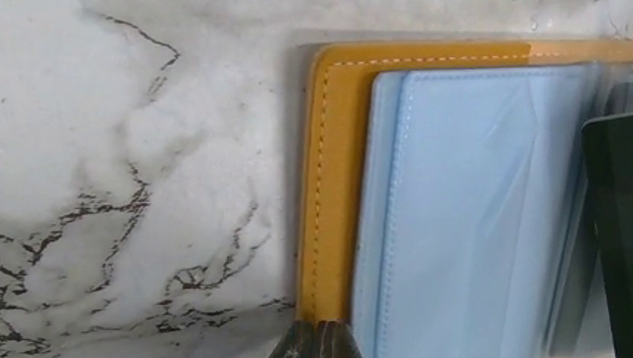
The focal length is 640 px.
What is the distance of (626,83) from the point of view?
6.51 inches

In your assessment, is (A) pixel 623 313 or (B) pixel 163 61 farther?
(A) pixel 623 313

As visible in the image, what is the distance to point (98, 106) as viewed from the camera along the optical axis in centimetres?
12.1

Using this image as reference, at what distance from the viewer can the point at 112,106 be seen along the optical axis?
122mm

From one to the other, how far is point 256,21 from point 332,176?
3.5 cm

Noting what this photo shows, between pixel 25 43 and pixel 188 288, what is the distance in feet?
0.19

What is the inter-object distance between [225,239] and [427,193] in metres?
0.05

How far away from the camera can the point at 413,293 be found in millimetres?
155

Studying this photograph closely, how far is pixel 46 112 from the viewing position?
0.12 metres

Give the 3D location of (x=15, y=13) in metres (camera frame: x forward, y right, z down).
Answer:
(0.111, -0.049, -0.027)

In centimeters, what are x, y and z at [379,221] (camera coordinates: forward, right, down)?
(14.5, 1.5, 1.0)

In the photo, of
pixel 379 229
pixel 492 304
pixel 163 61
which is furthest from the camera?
pixel 492 304

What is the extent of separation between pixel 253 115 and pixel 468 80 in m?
0.05

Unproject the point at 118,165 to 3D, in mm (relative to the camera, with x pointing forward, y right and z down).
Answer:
(125, -38, -2)

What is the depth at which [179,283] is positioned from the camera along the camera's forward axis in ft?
0.45

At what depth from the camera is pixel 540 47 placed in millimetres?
157

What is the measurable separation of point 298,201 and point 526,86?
0.06 meters

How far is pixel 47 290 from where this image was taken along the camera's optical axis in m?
0.13

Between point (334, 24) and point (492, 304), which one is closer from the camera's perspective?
point (334, 24)

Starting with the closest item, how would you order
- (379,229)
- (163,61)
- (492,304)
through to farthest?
1. (163,61)
2. (379,229)
3. (492,304)

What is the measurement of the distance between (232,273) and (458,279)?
0.06 m

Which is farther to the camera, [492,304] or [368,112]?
[492,304]

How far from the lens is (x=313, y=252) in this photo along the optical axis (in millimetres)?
145
